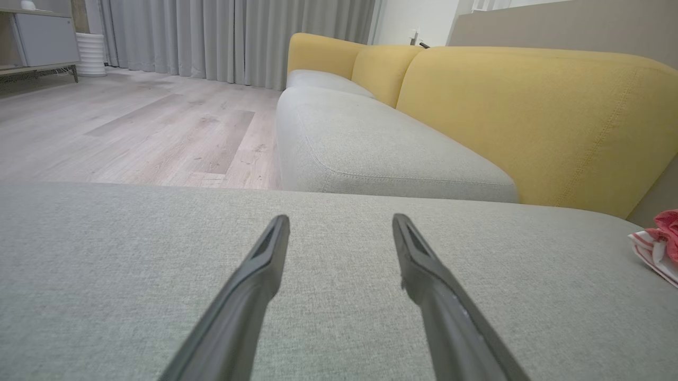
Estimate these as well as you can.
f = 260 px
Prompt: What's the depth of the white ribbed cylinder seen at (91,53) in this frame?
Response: Looking through the camera, the white ribbed cylinder seen at (91,53) is about 213.7 cm away.

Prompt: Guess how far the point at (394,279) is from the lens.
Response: Looking through the camera, the point at (394,279) is about 20.1 cm away.

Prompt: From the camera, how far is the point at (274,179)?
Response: Measured from the camera, the point at (274,179) is 112.9 cm away.

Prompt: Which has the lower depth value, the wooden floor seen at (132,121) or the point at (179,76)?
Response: Between the wooden floor seen at (132,121) and the point at (179,76), the one that comes first in depth is the wooden floor seen at (132,121).

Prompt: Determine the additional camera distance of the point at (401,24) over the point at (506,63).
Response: Along the optical axis, the point at (401,24) is offset behind the point at (506,63) by 145.0 cm.

